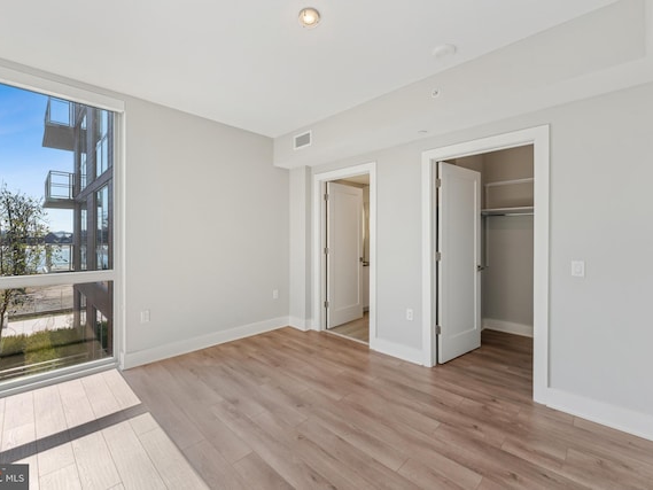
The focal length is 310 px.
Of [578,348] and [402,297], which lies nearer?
[578,348]

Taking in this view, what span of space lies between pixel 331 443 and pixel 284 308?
8.99 ft

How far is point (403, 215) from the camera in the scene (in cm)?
355

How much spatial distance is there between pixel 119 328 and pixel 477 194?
430 cm

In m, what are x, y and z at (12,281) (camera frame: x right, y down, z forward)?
(-2.67, 0.31, 2.57)

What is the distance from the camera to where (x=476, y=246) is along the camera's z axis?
151 inches

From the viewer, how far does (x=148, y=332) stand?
10.8 feet

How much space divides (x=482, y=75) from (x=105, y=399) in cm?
402

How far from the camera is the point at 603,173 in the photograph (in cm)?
237

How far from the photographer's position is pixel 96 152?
122 inches

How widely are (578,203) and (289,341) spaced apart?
3.30 m

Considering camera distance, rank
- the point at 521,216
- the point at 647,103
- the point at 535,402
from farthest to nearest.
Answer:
the point at 521,216
the point at 535,402
the point at 647,103

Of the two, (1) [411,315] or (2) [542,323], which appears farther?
(1) [411,315]

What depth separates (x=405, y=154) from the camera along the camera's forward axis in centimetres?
352

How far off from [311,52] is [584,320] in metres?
2.94

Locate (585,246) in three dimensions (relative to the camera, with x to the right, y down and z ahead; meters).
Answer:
(1.97, 0.01, 2.45)

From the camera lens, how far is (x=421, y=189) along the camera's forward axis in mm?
3383

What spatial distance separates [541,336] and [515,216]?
234 cm

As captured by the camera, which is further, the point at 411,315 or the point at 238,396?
the point at 411,315

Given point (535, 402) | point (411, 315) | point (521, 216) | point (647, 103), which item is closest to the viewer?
point (647, 103)

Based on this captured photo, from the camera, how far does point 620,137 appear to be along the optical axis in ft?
7.57

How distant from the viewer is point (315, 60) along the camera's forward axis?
8.32ft

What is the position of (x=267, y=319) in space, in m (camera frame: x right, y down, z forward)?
(-0.85, 1.07, 4.49)
